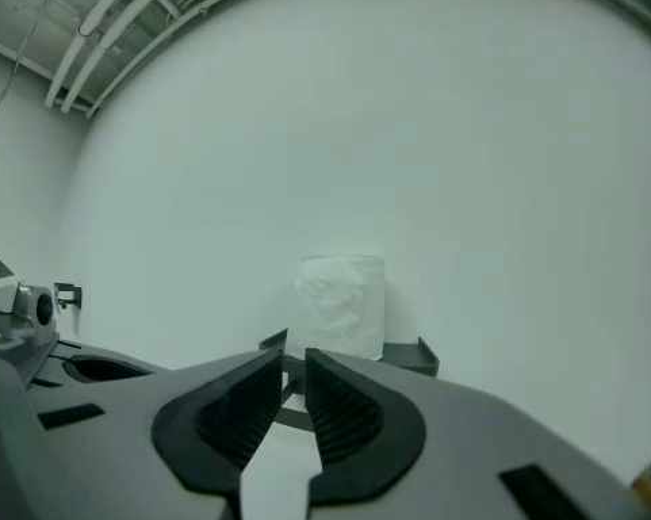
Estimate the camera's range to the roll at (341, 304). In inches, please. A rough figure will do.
7 in

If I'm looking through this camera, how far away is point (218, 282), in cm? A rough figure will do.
31 cm

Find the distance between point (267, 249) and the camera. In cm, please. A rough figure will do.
29 cm

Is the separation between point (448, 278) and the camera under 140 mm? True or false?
False

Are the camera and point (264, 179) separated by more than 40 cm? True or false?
False

